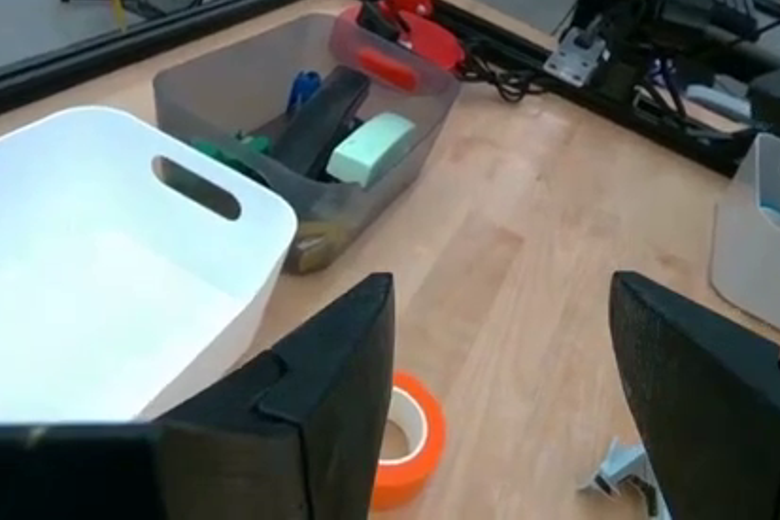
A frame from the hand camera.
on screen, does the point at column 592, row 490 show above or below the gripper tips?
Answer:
below
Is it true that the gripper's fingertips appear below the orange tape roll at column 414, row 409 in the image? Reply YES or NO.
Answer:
NO
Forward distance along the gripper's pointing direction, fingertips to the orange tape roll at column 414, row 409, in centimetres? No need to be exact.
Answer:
about 15cm
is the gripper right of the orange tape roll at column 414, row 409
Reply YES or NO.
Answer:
YES
